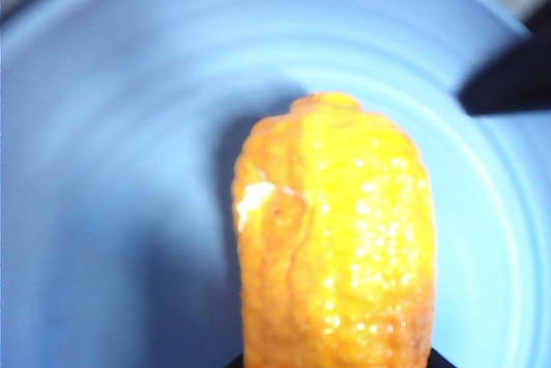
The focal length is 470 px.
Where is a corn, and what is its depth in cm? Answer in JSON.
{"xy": [332, 309], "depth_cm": 8.8}
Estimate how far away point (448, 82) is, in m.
0.154
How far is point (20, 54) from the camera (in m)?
0.095
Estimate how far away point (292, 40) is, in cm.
13.3
